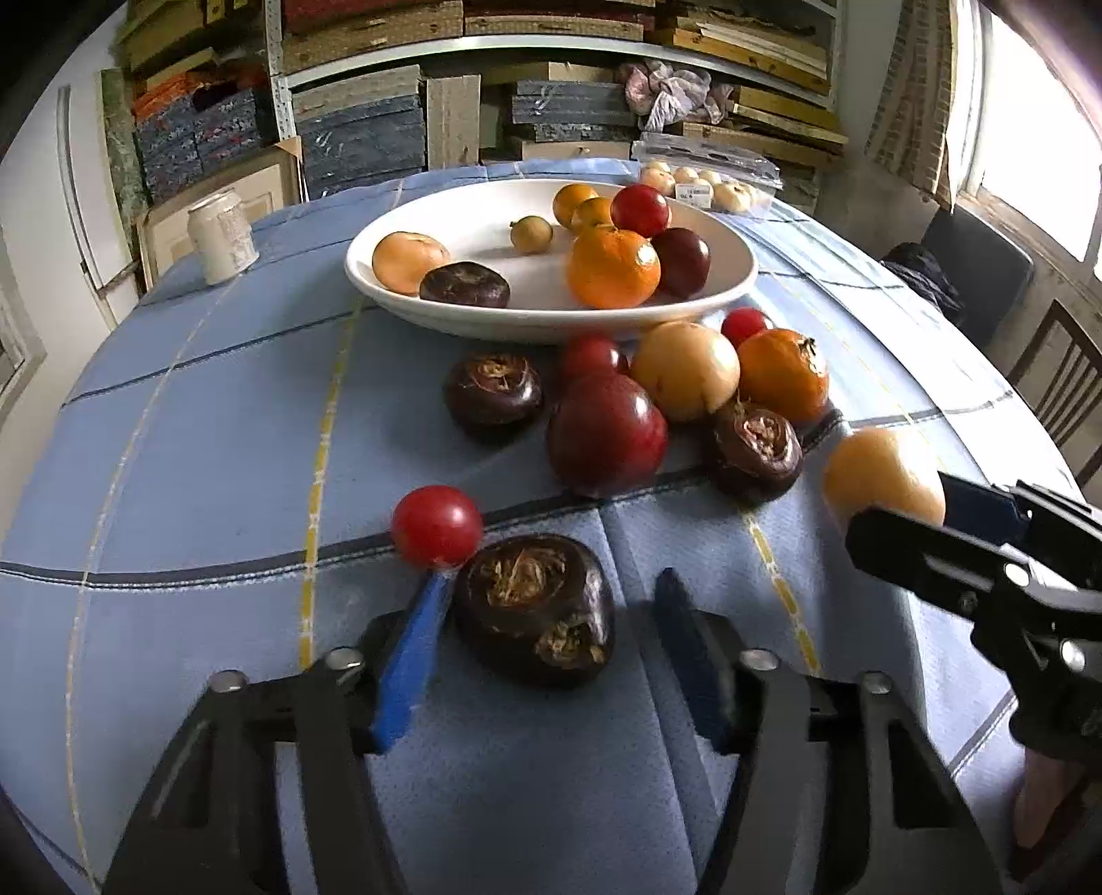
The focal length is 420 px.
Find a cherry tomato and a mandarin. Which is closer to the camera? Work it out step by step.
Cherry tomato: at (436, 527), depth ≈ 11.6 cm
Mandarin: at (786, 374), depth ≈ 15.2 cm
Compare the depths: 11.6 < 15.2
Closer: cherry tomato
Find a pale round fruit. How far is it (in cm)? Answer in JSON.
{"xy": [684, 370], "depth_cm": 14.9}
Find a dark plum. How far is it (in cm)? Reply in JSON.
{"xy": [607, 432], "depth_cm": 12.6}
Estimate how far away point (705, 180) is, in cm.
41.0
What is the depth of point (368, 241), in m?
0.228
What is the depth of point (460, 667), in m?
0.111
